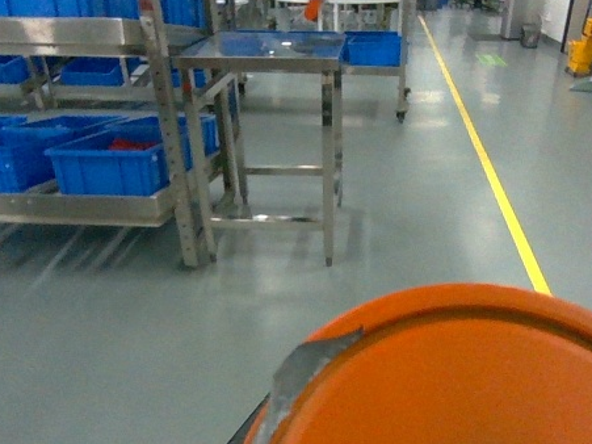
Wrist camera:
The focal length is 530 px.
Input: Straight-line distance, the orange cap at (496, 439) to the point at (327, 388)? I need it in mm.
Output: approx 31 millimeters
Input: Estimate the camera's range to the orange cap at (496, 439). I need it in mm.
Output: Depth: 84 millimeters.
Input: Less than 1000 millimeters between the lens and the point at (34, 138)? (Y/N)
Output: N.
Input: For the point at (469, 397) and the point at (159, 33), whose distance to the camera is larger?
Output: the point at (159, 33)
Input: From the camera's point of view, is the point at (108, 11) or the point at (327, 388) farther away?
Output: The point at (108, 11) is further away.
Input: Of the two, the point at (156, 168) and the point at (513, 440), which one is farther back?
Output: Farther: the point at (156, 168)
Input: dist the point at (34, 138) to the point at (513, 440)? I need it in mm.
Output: roughly 2483 millimeters
